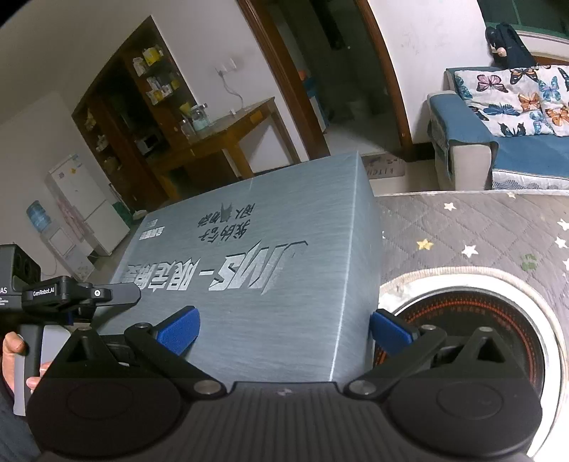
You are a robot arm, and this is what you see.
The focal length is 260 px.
- depth to the point at (337, 250) (feet): 0.4
- front-most of the point at (352, 38), the point at (183, 373): point at (183, 373)
- depth to the point at (385, 112) (feet): 9.3
- the point at (225, 370) or the point at (115, 59) farther away: point at (115, 59)
- range to the point at (255, 159) (feet): 7.6
- direct distance the point at (183, 373)–the point at (255, 159) (feet): 8.0
